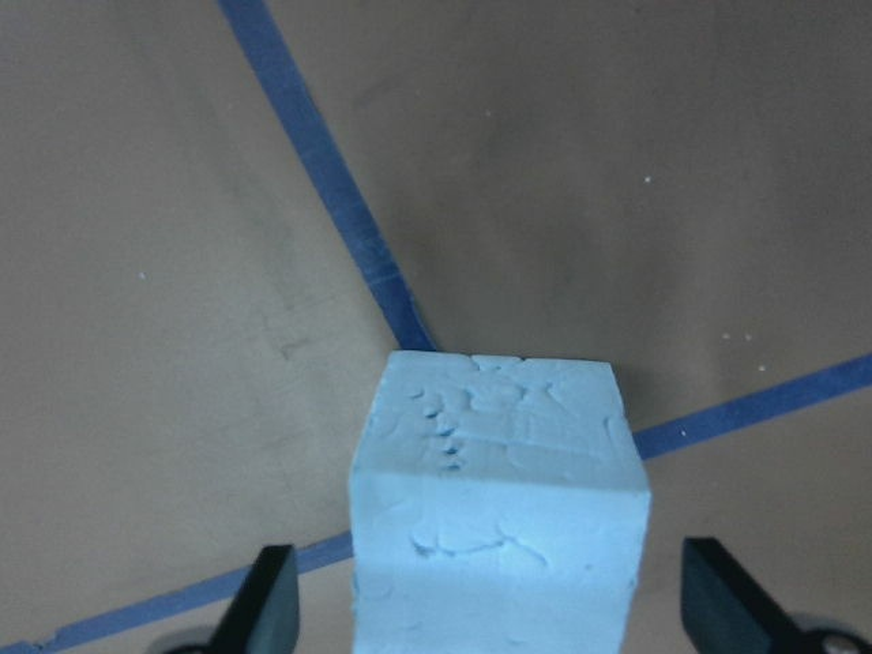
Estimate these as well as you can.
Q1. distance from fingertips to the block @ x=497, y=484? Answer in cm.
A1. 4.7

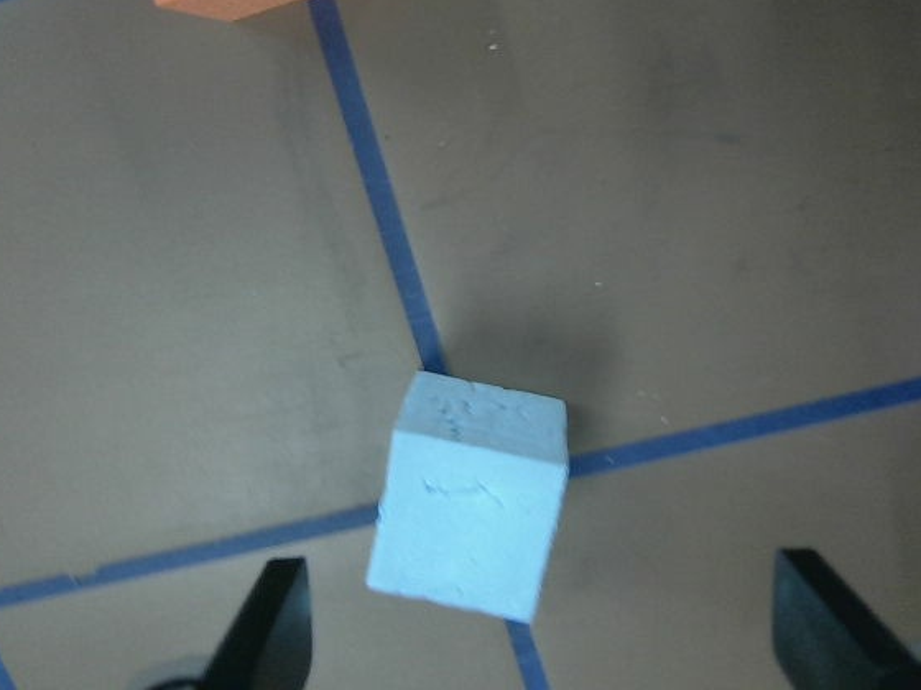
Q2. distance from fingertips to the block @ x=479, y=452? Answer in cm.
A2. 8.5

